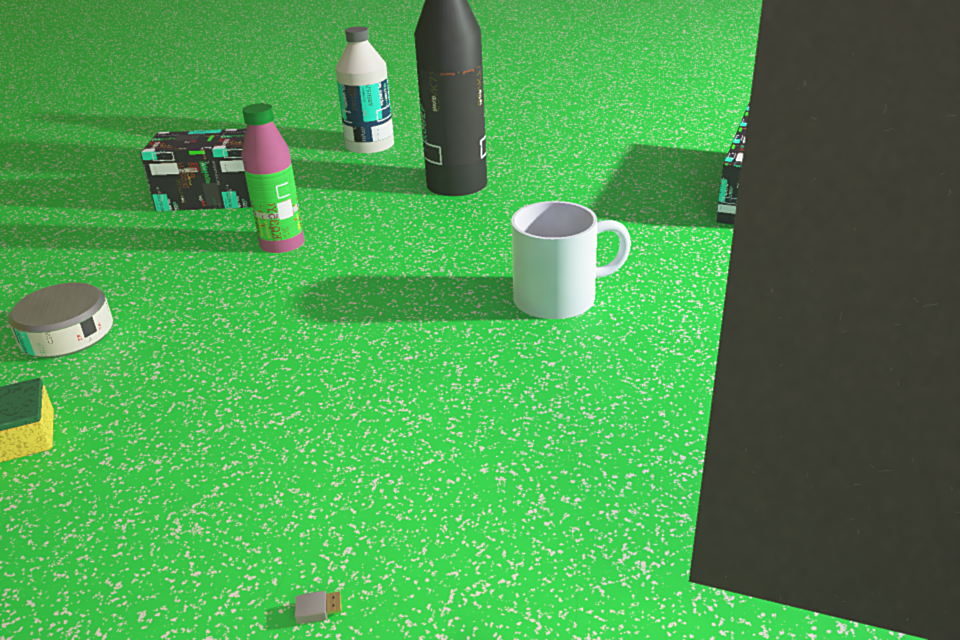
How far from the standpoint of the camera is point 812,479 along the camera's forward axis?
1.243ft

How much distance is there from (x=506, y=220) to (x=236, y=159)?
1.063 feet

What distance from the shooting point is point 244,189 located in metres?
1.041

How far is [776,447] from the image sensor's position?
0.377m

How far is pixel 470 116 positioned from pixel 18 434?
0.580m

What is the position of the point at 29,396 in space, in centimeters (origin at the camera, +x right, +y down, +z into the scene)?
(-35.6, 6.0, 69.1)

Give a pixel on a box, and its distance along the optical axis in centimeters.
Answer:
(196, 170), 102.7 centimeters

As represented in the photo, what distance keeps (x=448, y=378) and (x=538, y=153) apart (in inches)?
19.87

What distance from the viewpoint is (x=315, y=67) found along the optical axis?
1534 millimetres

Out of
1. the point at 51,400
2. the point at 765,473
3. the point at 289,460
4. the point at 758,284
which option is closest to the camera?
the point at 758,284

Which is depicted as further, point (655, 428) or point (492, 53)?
point (492, 53)

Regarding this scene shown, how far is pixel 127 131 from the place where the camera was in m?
1.299

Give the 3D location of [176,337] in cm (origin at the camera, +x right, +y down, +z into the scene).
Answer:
(-28.4, 1.6, 81.8)

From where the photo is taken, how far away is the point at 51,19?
1.928 meters

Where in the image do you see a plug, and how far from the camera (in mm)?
(316, 606), 539 mm

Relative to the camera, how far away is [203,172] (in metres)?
1.029

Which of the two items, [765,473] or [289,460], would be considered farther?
[289,460]

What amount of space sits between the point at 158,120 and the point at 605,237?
2.516ft

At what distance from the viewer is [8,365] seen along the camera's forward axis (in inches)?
31.15
